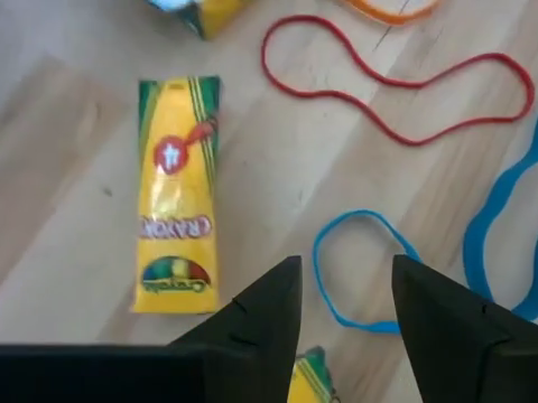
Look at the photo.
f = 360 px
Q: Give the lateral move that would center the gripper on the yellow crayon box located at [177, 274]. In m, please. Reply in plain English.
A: Maybe 0.062 m to the left.
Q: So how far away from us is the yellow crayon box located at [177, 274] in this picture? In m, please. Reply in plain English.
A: Roughly 0.136 m.
